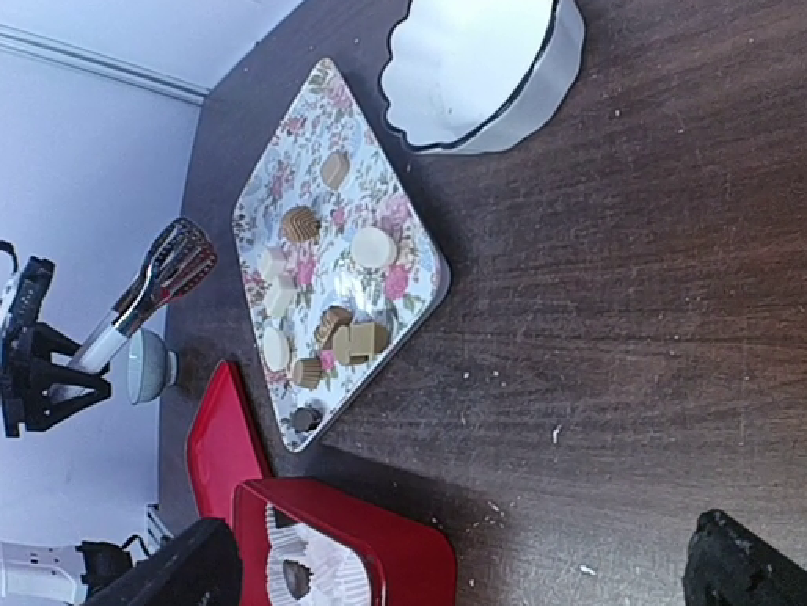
**Question:** Along the approach vector, what's the offset from the TCP to the floral tray at (325,121)?
**Answer:** About 41 centimeters.

**Question:** Distance, please: fingertips to the red box at (408,561).
**Answer:** About 19 centimeters.

**Question:** Compute the lateral displacement of the floral tray at (325,121) from the center of the fingertips.
**Answer:** Left by 12 centimeters.

